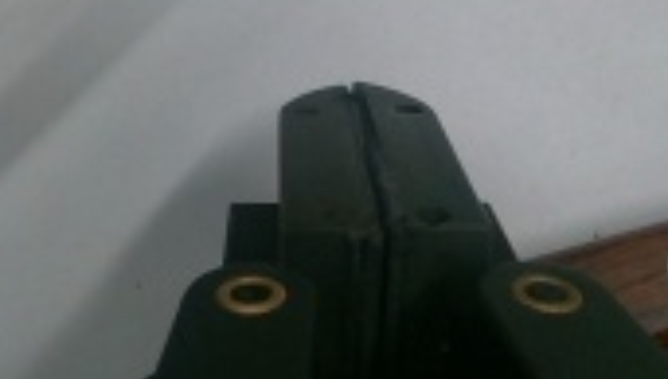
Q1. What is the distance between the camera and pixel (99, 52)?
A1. ~121 mm.

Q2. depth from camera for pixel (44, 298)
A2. ~108 mm.

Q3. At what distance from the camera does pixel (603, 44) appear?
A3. ~131 mm.

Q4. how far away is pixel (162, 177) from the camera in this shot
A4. ~115 mm.

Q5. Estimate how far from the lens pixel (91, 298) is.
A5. ~109 mm.

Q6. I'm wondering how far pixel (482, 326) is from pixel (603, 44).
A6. ~76 mm.

